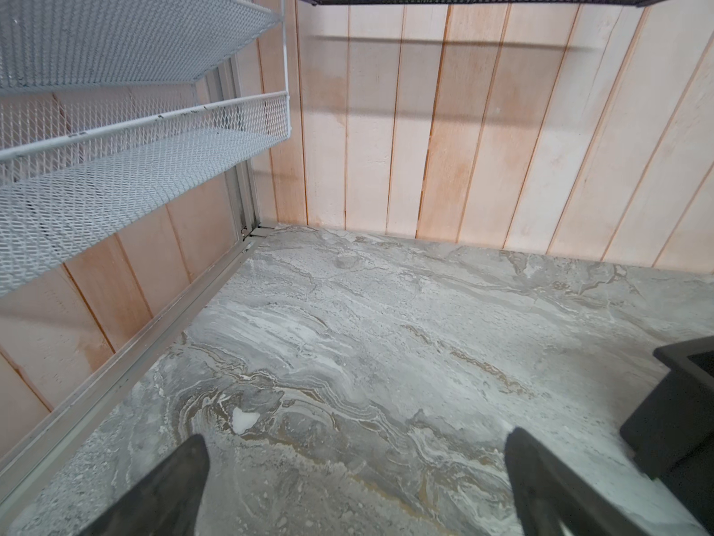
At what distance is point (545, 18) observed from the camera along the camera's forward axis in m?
0.33

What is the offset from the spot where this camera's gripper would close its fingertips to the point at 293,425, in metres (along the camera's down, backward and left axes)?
(0.058, -0.126, 0.048)

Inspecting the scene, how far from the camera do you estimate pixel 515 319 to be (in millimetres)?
314

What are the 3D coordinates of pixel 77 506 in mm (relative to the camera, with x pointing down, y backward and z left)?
(136, -180, 170)

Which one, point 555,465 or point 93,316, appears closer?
point 555,465

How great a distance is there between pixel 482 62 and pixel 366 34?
145mm

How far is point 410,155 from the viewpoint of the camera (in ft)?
1.41

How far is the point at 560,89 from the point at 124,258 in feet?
1.71

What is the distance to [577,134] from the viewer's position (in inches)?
14.82

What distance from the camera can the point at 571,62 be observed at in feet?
1.14

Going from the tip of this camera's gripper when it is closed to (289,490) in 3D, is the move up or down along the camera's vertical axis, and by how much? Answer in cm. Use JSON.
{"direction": "down", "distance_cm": 7.9}

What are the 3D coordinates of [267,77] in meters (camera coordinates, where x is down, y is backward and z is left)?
(-0.244, -0.416, 0.123)

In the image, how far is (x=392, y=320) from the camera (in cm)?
31.1

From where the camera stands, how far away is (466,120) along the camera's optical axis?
15.60 inches

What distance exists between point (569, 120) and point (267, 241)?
422mm

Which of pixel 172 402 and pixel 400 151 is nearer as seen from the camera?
pixel 172 402

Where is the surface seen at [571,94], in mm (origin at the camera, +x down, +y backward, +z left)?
(-193, -360, -257)

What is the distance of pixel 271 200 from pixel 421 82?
0.934 feet

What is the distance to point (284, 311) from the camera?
0.32 m

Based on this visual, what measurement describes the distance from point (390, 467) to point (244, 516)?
3.64 inches

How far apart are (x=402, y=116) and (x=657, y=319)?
36.8 cm

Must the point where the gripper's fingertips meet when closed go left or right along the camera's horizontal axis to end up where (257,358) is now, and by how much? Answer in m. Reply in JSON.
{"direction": "left", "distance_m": 0.091}

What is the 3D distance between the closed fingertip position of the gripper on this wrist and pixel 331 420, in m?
0.14

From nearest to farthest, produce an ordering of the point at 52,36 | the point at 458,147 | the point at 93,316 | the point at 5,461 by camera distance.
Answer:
the point at 52,36, the point at 5,461, the point at 93,316, the point at 458,147

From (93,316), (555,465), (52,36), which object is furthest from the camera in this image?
(93,316)

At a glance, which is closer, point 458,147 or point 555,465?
point 555,465

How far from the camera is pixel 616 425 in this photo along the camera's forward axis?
0.22 m
